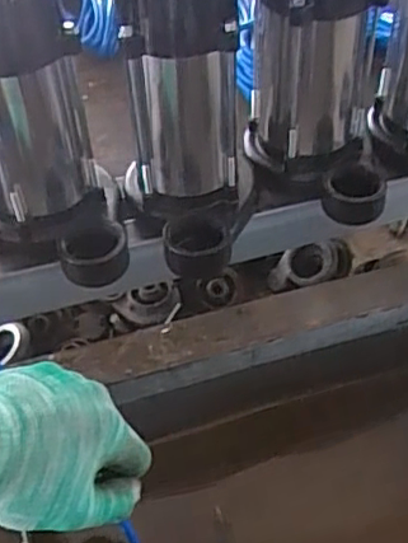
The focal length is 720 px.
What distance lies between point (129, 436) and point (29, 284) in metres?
0.22

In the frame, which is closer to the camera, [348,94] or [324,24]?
[324,24]

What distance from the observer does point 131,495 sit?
0.45 meters

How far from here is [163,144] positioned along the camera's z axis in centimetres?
60.8

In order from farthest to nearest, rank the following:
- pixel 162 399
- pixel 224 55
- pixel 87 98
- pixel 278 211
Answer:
pixel 87 98
pixel 278 211
pixel 162 399
pixel 224 55

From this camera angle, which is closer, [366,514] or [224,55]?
[224,55]

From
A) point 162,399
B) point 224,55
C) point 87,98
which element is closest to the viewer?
point 224,55

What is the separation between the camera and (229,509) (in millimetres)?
632

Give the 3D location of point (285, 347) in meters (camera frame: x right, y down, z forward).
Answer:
(0.067, 0.063, 0.589)

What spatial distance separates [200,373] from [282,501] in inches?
5.92

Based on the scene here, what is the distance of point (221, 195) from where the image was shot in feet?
2.02

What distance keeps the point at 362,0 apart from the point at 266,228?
0.21 metres

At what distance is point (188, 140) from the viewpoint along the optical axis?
0.61m

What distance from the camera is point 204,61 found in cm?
53.4

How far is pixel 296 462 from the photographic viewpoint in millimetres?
686

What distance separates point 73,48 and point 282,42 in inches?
6.91

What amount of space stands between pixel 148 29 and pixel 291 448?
42.9 centimetres

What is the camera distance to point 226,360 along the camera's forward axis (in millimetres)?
577

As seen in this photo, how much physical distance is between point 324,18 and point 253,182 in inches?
6.21

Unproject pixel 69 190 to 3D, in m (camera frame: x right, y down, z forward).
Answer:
(-0.115, -0.070, 0.622)

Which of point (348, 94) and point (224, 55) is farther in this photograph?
point (348, 94)

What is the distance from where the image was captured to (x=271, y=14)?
0.57 m

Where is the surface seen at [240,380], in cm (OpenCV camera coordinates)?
(3.1, 9.1, 60.0)
